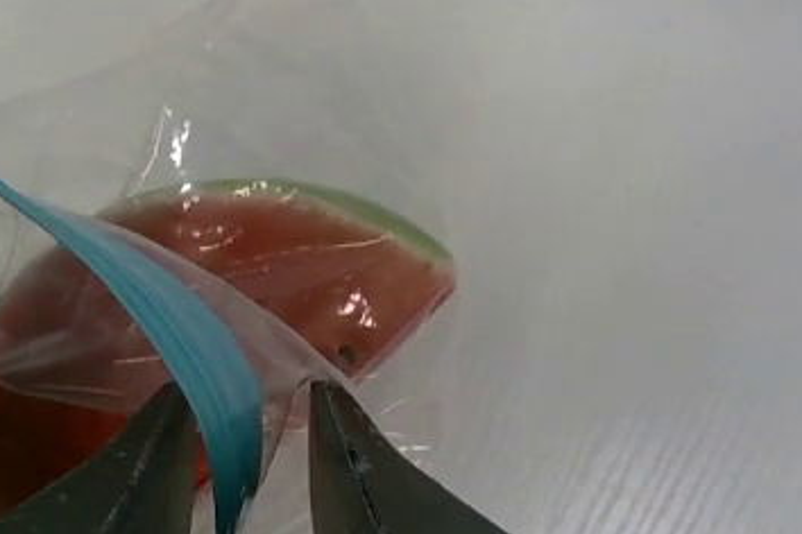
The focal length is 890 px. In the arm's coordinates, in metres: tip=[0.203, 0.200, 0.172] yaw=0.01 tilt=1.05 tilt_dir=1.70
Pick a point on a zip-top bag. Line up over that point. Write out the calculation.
Zip-top bag: at (284, 35)
Spot straight below the gripper: (249, 397)
Error right in the image ≈ -0.021 m (measured parallel to the ground, though from here the point appears right of the landing spot)
Error up in the image ≈ 0.136 m
Image right, in the arm's axes = (cos(yaw), sin(yaw)) = (cos(0.01), sin(0.01)) = (1.000, 0.010)
Image up, in the arm's axes = (-sin(yaw), cos(yaw)) = (-0.010, 1.000)
Move = error right × image right + error up × image up = -0.021 × (1.000, 0.010) + 0.136 × (-0.010, 1.000) = (-0.022, 0.136) m
New position = tip + move = (0.203, 0.200) + (-0.022, 0.136) = (0.181, 0.336) m
Distance to move = √((-0.022)² + 0.136²) = 0.138 m
Lined up to begin with (within 0.02 m)? 0.138 ≥ 0.02, so no
